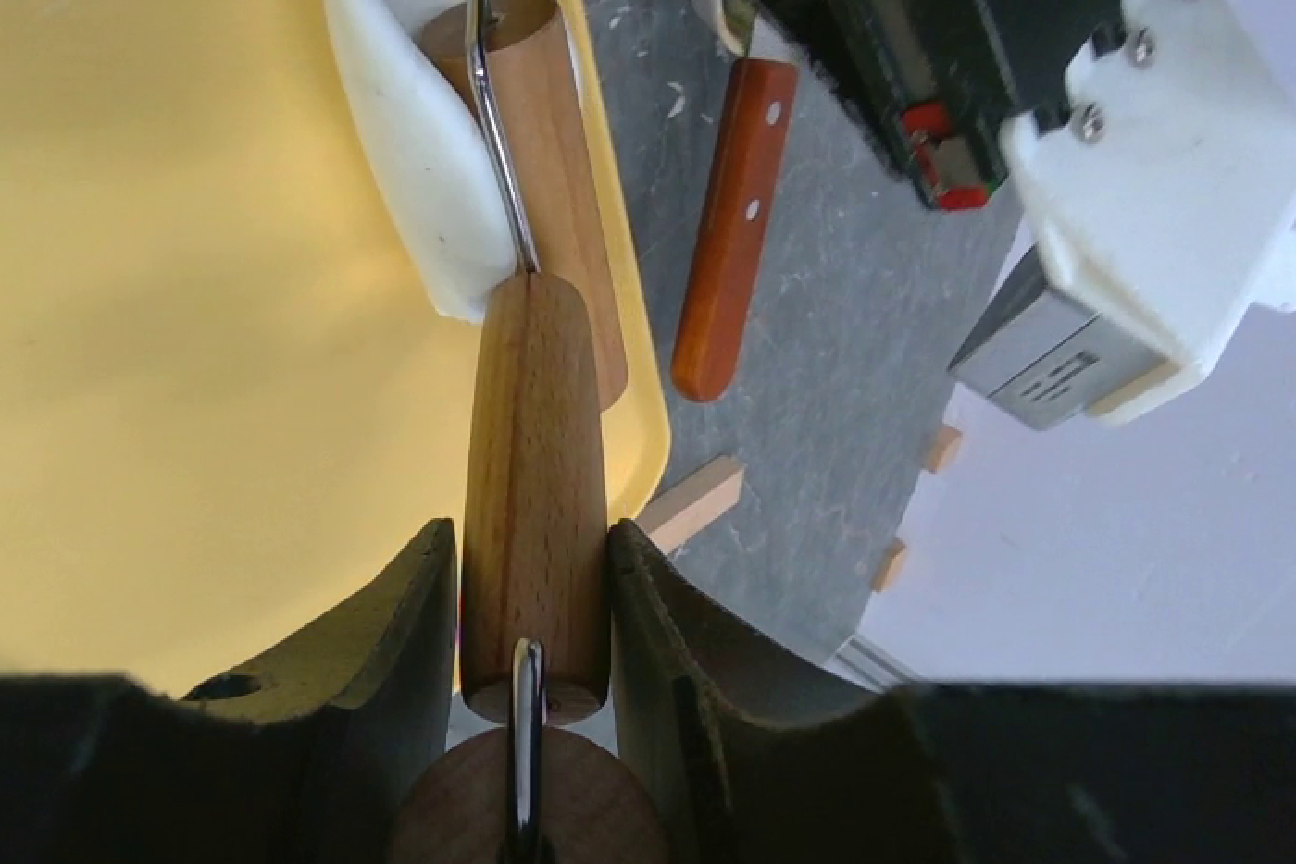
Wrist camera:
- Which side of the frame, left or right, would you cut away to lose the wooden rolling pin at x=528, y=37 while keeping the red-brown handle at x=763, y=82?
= left
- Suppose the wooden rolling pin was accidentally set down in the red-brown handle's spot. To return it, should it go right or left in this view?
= left
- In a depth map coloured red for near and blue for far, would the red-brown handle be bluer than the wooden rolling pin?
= yes
